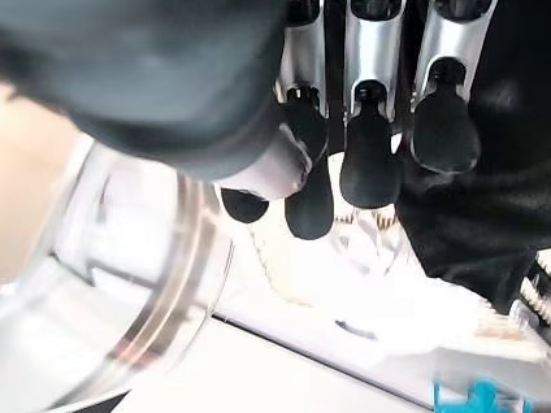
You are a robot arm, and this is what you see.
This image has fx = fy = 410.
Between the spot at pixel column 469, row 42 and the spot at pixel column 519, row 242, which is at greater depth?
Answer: spot at pixel column 519, row 242
